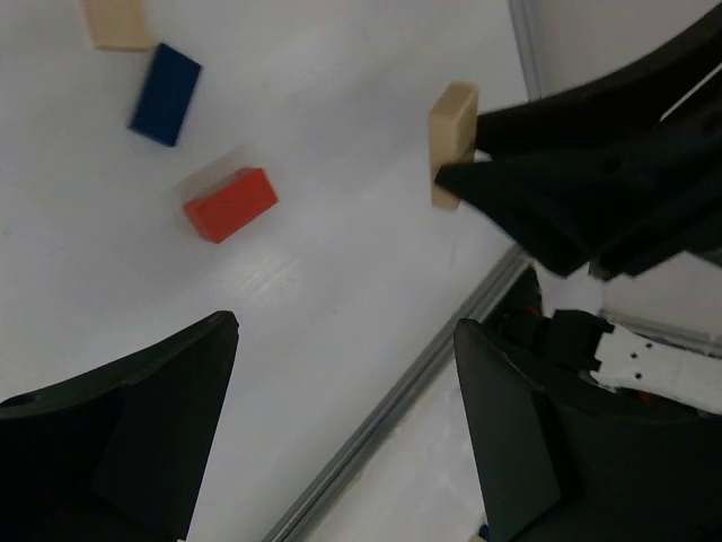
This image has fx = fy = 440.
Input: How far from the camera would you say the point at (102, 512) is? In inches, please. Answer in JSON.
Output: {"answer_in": 3.0}
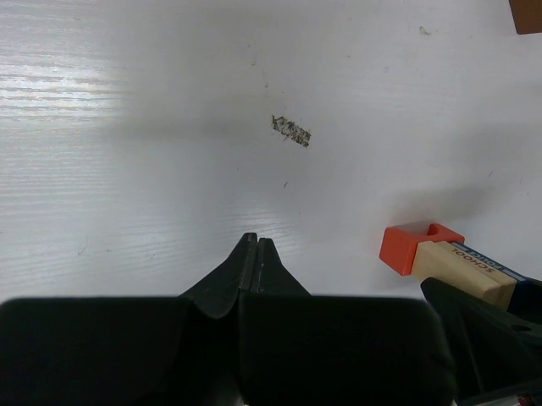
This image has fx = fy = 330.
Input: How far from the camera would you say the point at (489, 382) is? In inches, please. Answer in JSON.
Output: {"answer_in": 7.5}
